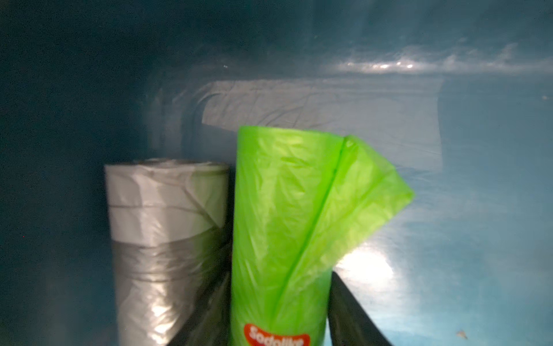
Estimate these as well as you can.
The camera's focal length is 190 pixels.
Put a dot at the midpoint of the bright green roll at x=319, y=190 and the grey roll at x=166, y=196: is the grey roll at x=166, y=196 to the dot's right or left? Left.
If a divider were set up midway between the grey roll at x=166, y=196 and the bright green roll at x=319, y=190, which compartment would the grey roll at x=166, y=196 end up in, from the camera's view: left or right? Left.
